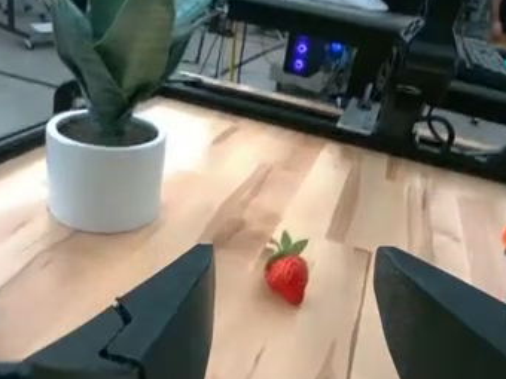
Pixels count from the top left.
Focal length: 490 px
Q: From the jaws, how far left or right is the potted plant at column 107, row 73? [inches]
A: left 5.0
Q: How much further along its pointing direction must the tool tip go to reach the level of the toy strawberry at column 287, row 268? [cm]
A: 24.5
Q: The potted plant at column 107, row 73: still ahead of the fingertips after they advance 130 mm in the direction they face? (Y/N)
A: Y
